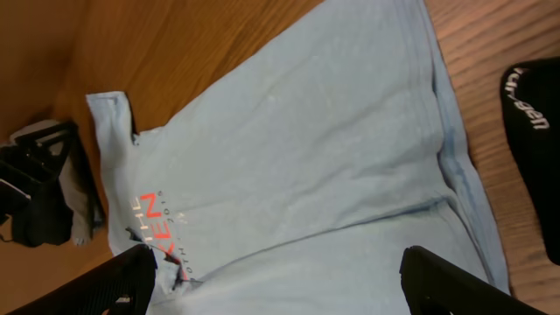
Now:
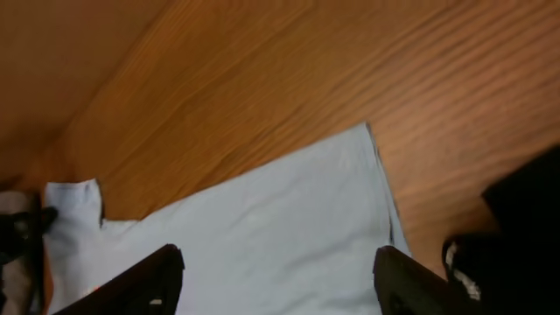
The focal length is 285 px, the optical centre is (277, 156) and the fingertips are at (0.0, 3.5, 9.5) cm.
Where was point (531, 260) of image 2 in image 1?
out of view
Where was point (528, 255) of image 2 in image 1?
out of view
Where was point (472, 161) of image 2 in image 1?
out of view
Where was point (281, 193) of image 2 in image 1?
[302, 63]
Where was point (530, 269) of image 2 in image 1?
out of view
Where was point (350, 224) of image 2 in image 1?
[384, 81]
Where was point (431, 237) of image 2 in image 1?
[486, 76]
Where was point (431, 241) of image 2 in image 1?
[486, 79]
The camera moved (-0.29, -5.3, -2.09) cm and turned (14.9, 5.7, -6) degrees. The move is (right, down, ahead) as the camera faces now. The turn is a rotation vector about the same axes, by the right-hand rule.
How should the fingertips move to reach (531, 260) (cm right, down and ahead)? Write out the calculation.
Match in image 1: out of view, so can't triangulate
Depth ~ 18.7 cm
Right of the camera ~ 16.9 cm
Down from the camera ~ 6.9 cm
Offset = (right, down, depth) - fingertips = (16.9, 6.9, 18.7) - (0.0, 3.5, 9.5) = (16.9, 3.4, 9.2) cm
Between the fingers? no
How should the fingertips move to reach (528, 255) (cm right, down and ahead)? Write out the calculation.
Match in image 1: out of view, so can't triangulate
Depth ~ 18.9 cm
Right of the camera ~ 16.9 cm
Down from the camera ~ 6.7 cm
Offset = (right, down, depth) - fingertips = (16.9, 6.7, 18.9) - (0.0, 3.5, 9.5) = (16.9, 3.2, 9.4) cm
Between the fingers? no
